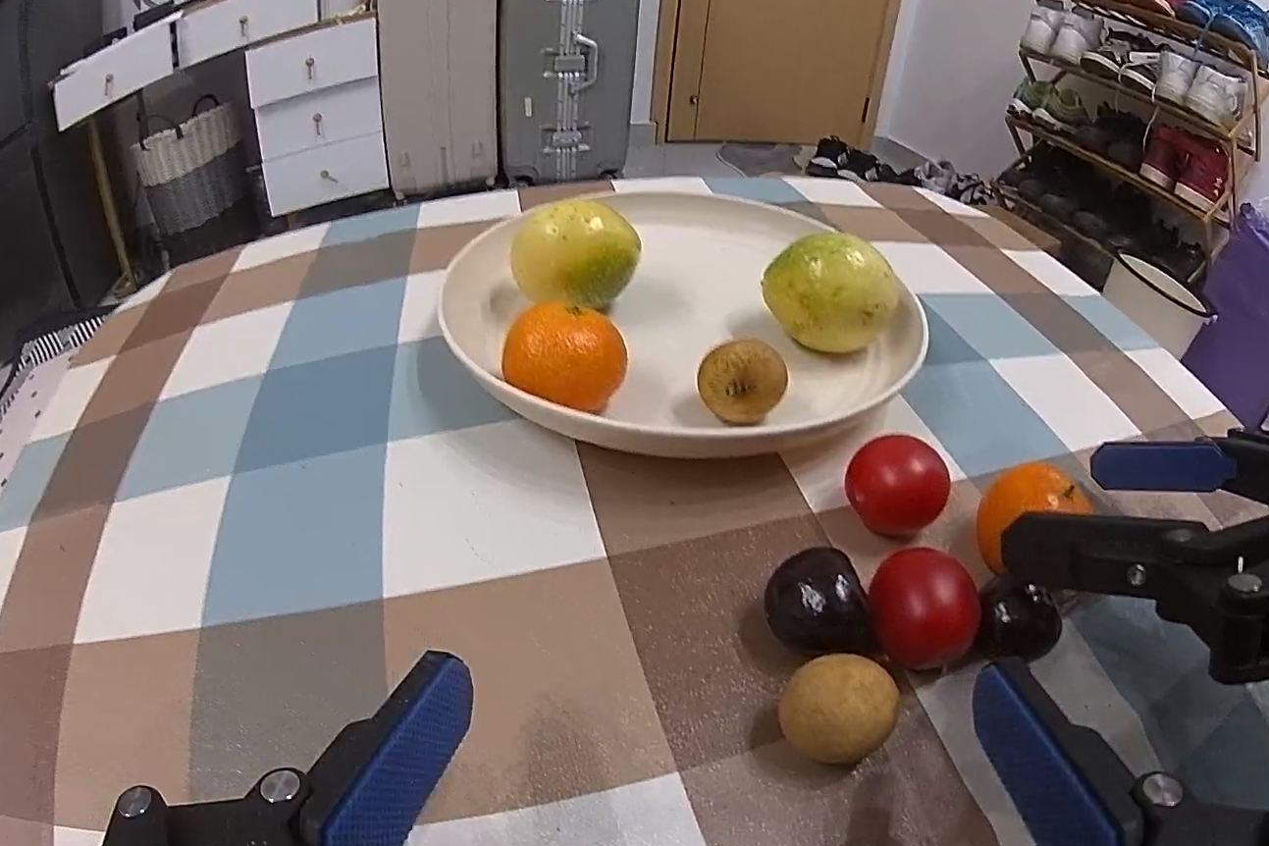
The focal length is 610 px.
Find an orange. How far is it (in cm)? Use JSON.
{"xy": [566, 356], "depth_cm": 17.6}
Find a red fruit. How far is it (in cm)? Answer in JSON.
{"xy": [925, 605], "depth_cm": 13.8}
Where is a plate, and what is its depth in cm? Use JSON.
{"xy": [691, 294], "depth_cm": 26.6}
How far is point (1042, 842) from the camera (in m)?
0.072
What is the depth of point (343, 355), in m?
0.217
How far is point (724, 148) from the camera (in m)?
1.920
